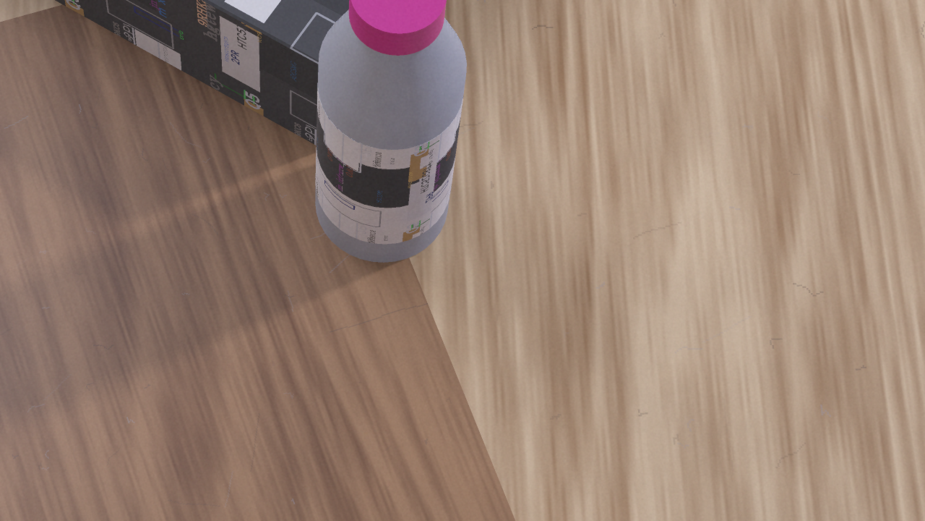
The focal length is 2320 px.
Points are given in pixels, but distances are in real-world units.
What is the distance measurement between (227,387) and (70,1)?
0.538 feet

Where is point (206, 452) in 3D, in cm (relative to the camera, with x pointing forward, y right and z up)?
(79.4, -8.8, -6.6)

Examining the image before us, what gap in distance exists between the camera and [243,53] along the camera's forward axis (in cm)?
82.0

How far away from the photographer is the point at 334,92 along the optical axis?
743mm

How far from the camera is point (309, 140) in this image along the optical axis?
2.781 ft

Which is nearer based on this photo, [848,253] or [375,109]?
[375,109]

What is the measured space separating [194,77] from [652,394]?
206mm

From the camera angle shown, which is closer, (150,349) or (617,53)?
(150,349)

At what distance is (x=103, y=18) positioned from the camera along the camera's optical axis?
0.858 m

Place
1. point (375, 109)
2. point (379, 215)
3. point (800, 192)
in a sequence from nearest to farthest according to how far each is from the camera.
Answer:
point (375, 109) → point (379, 215) → point (800, 192)

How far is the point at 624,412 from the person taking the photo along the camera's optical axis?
811 mm

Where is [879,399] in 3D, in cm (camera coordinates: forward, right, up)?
(82.0, 14.8, -4.9)

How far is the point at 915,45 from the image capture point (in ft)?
2.907

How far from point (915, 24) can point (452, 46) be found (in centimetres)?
23.3

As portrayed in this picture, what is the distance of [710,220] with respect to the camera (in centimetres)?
84.7

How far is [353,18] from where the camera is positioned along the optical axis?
715mm

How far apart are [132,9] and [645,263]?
0.207m

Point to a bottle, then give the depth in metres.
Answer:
[387,126], 0.741 metres
